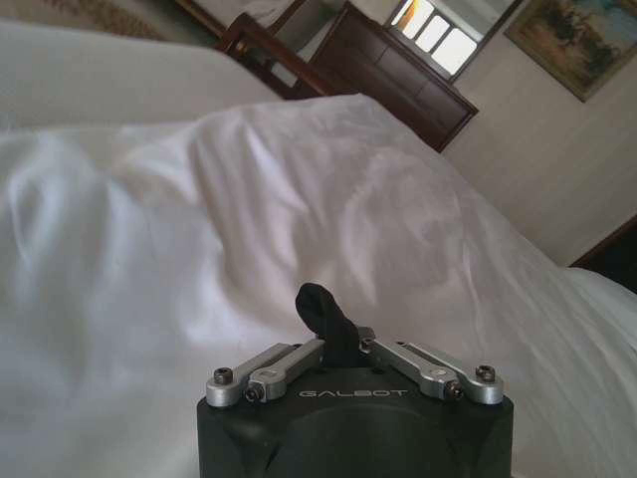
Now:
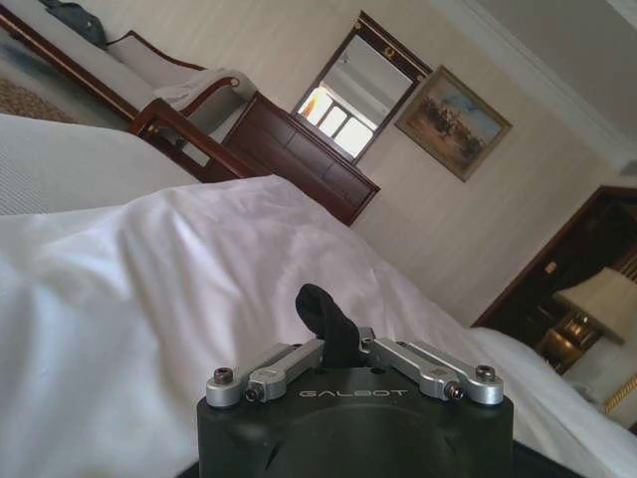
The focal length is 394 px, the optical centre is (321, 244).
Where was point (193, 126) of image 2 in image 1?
[280, 44]
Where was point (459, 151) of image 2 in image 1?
[582, 64]
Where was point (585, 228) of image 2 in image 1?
out of view
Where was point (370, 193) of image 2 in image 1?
[467, 116]
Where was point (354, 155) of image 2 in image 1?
[452, 72]
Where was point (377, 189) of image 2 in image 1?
[475, 111]
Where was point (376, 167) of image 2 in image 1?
[477, 86]
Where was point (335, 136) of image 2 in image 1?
[434, 51]
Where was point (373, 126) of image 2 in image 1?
[478, 37]
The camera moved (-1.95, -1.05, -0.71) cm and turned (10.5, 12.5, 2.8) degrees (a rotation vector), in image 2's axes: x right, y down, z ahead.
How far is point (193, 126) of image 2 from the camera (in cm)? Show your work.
In image 1: (280, 44)
Lens distortion: small
Corrected for the turn = (280, 44) rotated by (-10.5, -12.5, -2.8) degrees = (188, 125)
Parallax in x = 188 − 193 = -5 px, too small to triangulate
Depth ≈ 145.1 cm
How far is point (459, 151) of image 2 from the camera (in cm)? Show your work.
In image 1: (582, 64)
Lens distortion: small
Corrected for the turn = (582, 64) rotated by (-10.5, -12.5, -2.8) degrees = (455, 150)
Parallax in x = 455 − 459 = -4 px, too small to triangulate
Depth ≈ 337.2 cm
